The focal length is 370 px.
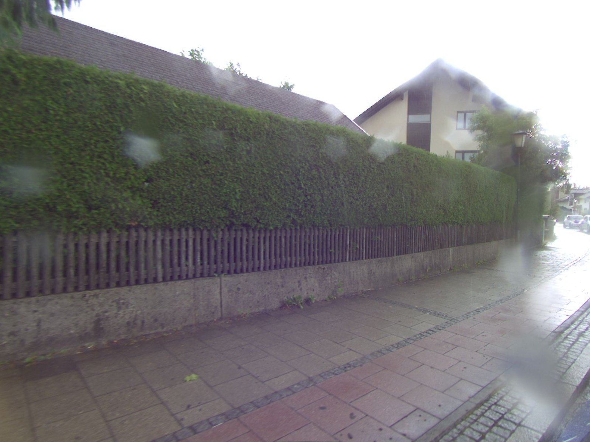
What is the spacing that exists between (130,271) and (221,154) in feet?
5.15

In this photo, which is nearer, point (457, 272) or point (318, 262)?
point (318, 262)

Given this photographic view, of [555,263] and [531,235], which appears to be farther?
[531,235]

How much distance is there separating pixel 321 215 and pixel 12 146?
365 centimetres

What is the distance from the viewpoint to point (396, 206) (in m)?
6.78

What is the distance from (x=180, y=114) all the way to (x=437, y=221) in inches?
238

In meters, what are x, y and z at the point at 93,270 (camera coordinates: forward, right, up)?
(3.84, -2.06, -0.49)

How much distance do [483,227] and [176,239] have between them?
361 inches

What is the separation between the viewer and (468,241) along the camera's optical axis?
31.0 feet

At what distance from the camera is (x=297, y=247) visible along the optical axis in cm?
529

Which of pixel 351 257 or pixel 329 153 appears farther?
pixel 351 257

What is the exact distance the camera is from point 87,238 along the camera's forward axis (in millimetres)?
3588

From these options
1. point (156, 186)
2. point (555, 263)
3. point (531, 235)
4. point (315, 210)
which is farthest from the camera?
point (531, 235)

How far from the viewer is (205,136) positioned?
166 inches

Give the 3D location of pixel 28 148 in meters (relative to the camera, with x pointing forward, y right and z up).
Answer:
(3.23, -2.29, 0.60)

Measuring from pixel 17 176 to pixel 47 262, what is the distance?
0.76 m

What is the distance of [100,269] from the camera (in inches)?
146

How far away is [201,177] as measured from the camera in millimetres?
4177

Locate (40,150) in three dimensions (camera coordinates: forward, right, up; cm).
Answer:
(326, -221, 59)

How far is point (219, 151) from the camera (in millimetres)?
4298

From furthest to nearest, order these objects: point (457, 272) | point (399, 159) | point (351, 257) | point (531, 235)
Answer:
point (531, 235) > point (457, 272) > point (399, 159) > point (351, 257)

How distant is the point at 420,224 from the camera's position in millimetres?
7613

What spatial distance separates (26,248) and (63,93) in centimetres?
138
